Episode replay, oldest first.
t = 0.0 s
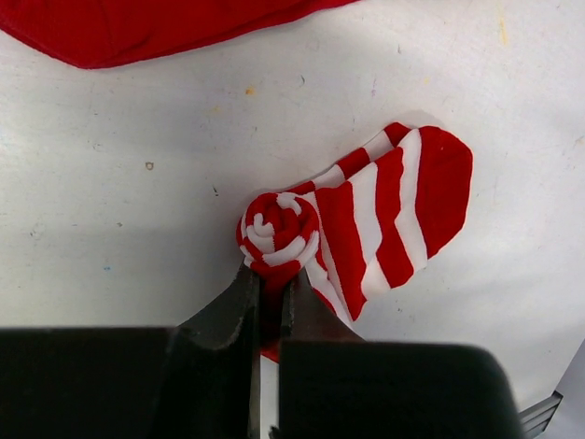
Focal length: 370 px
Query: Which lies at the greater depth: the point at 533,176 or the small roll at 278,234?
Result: The point at 533,176.
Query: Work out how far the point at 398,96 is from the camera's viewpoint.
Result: Approximately 16.6 cm.
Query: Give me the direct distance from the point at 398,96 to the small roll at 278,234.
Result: Approximately 9.0 cm.
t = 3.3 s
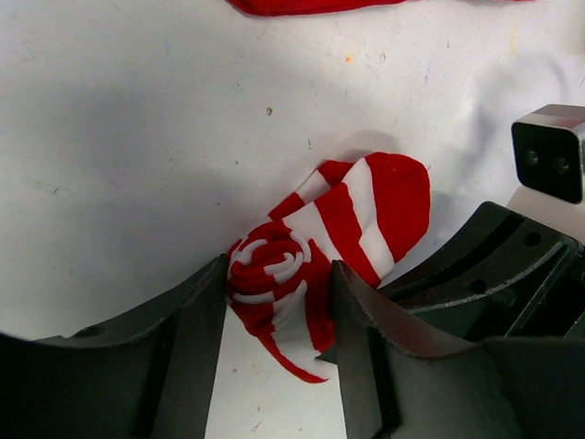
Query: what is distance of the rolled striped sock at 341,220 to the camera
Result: Approximately 16.5 cm.
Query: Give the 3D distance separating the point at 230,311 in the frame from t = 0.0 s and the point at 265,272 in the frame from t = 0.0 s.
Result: Approximately 3.3 cm.
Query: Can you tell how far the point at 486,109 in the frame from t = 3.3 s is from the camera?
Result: Approximately 23.6 cm.
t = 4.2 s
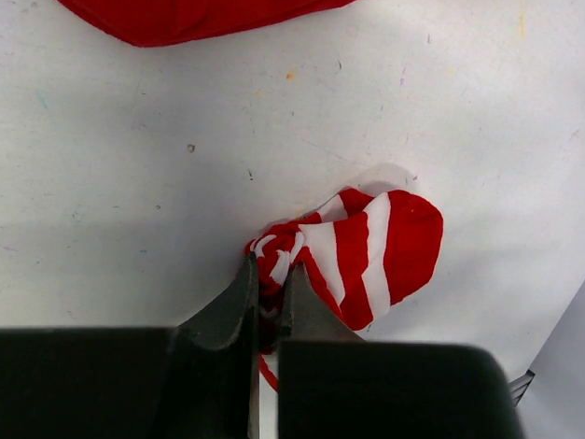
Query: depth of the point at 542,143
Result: Approximately 25.7 cm.
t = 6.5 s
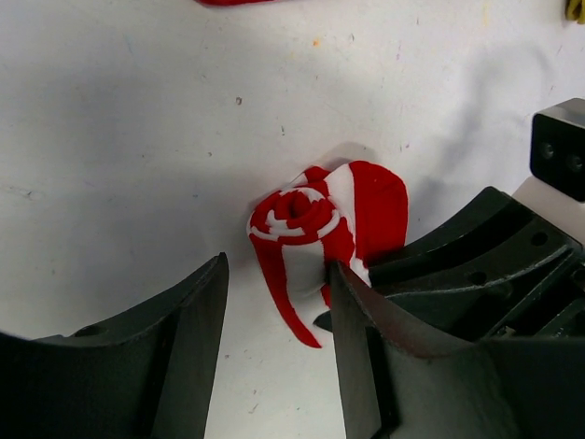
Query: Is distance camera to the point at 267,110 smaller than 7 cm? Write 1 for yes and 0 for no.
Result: 0
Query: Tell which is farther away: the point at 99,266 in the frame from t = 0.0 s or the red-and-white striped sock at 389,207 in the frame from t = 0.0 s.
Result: The red-and-white striped sock at 389,207 in the frame from t = 0.0 s.
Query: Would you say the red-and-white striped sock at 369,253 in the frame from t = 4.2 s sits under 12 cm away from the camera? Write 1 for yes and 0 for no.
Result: 0
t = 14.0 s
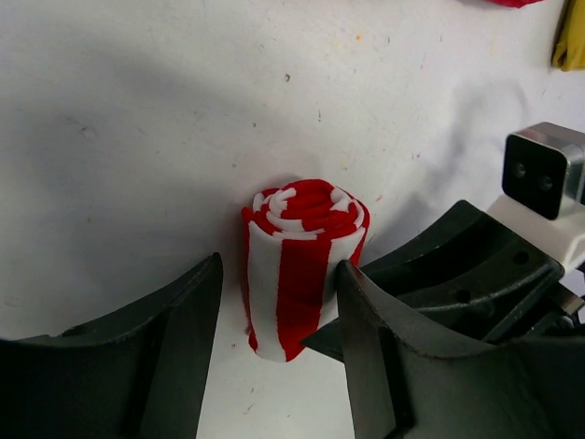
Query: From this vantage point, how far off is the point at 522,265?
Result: Approximately 17.2 cm.
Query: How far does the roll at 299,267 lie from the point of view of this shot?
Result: Approximately 13.9 cm.
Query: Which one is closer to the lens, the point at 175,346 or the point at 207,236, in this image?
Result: The point at 175,346.
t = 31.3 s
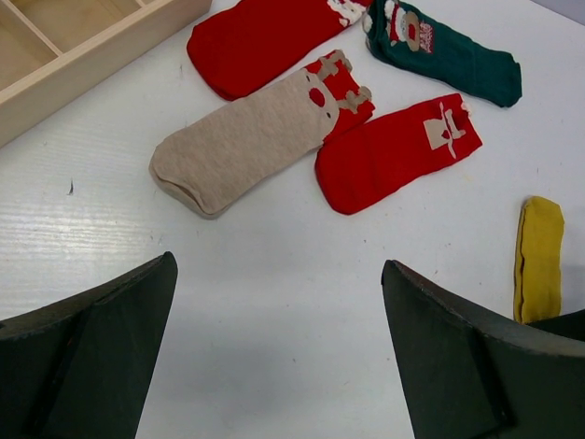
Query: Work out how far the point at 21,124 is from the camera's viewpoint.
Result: Approximately 26.9 cm.
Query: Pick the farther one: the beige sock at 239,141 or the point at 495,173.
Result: The point at 495,173.
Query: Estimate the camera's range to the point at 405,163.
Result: Approximately 41.4 cm.
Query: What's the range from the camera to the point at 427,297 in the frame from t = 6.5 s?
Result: Approximately 17.6 cm.
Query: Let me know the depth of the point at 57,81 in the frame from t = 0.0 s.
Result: Approximately 10.2 cm.
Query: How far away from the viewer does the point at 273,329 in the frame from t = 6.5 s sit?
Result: Approximately 20.4 cm.
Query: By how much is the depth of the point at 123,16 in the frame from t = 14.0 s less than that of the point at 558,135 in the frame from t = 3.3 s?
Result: 7.4 cm.
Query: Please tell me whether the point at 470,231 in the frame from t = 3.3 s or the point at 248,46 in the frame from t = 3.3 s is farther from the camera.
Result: The point at 470,231 in the frame from t = 3.3 s.
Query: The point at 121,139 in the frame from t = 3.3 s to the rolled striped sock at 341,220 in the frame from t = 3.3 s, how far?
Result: Approximately 9.5 cm.
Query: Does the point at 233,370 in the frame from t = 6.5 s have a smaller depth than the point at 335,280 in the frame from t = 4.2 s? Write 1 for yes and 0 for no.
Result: 0
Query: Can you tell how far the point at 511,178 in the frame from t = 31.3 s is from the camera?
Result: Approximately 50.9 cm.
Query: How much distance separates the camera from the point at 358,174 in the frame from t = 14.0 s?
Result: Approximately 19.8 cm.
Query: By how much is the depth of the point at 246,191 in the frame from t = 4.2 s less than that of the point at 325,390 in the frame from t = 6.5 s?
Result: 13.0 cm.
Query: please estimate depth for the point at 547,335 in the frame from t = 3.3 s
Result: Approximately 16.6 cm.
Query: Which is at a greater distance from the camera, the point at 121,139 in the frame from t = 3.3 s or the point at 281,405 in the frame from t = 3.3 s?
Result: The point at 281,405 in the frame from t = 3.3 s.
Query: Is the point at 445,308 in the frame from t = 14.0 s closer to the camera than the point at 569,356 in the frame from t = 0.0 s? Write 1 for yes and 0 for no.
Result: 1
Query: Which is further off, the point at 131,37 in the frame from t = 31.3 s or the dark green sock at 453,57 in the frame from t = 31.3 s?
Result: The dark green sock at 453,57 in the frame from t = 31.3 s.
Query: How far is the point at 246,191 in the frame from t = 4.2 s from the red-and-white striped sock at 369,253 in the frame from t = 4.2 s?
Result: Approximately 7.0 cm.
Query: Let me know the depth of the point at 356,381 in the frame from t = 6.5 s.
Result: Approximately 9.0 cm.
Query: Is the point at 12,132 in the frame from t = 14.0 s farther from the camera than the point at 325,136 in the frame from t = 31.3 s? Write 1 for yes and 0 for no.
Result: 0
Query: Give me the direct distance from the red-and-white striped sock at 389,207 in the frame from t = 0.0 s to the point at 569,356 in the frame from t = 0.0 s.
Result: Approximately 51.1 cm.
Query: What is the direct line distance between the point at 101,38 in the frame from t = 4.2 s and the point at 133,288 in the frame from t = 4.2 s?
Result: Approximately 8.2 cm.
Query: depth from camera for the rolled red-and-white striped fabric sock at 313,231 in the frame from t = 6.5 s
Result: Approximately 14.8 cm.
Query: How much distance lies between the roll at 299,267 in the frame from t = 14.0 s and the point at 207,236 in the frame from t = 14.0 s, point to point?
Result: Approximately 3.9 cm.
